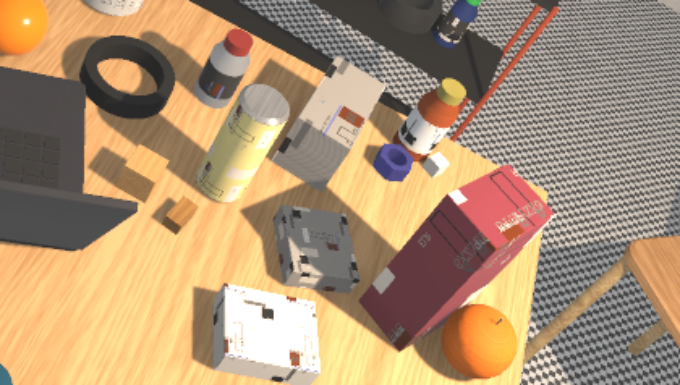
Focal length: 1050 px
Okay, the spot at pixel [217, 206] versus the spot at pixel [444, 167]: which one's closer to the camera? spot at pixel [217, 206]
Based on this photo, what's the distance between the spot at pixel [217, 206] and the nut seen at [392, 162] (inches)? 9
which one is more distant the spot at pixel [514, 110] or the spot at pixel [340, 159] spot at pixel [514, 110]
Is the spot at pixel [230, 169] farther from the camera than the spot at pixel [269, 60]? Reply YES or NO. NO.
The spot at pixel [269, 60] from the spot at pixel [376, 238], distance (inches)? 10
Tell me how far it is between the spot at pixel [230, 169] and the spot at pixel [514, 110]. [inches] 79
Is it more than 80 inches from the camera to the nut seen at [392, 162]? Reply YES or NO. NO.
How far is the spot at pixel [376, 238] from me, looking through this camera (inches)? 45
